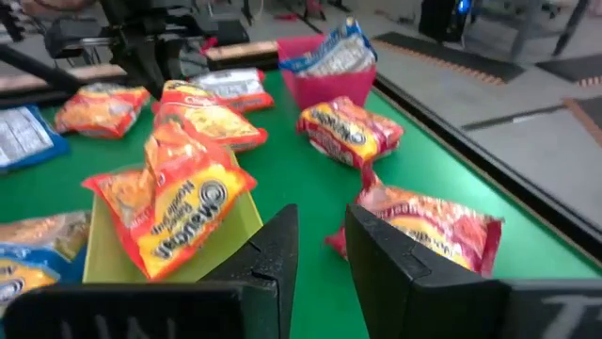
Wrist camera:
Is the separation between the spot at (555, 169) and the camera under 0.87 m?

No.

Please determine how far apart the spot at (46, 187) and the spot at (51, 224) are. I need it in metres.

Approximately 0.111 m.

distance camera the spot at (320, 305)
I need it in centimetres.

Approximately 25.3 cm.

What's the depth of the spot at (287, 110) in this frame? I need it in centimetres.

Approximately 50.0 cm.

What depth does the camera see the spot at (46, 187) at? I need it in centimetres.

Approximately 36.6 cm.

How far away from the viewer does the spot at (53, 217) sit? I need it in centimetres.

Approximately 29.5 cm.

